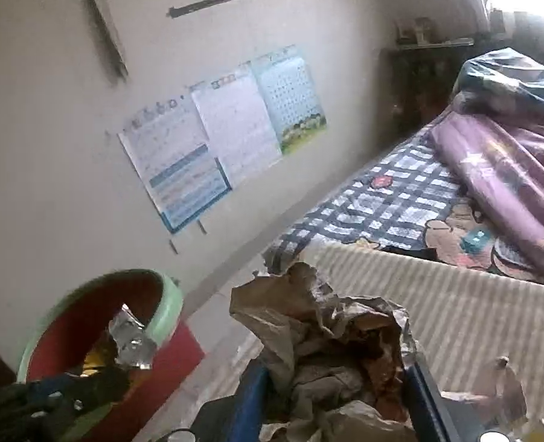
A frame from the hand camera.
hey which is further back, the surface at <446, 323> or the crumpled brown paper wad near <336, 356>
The surface at <446, 323>
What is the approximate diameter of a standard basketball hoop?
A standard basketball hoop is approximately 46 centimetres (18 inches) in diameter.
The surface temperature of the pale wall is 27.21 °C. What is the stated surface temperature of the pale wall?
27.21 °C
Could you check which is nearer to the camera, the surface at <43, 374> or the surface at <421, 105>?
The surface at <43, 374>
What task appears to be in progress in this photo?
Putting crumpled waste into a bin
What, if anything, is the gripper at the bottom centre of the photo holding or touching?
It is holding a crumpled brown wad that looks like paper or a wrapper.
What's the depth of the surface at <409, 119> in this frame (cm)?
Roughly 270.7 cm
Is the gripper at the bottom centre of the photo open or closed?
Partly closed
